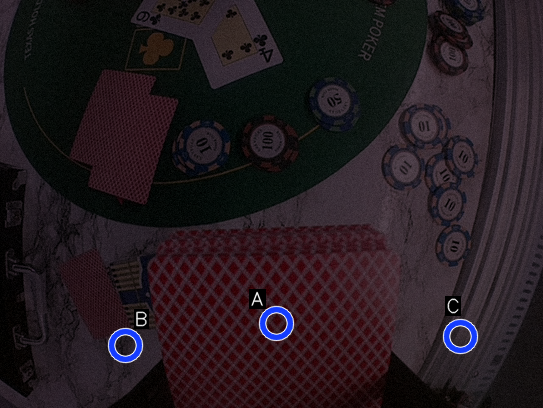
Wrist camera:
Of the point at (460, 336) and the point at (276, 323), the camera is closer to the point at (276, 323).
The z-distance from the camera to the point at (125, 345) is 24.1 centimeters.
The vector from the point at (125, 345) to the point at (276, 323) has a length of 25.8 centimeters.
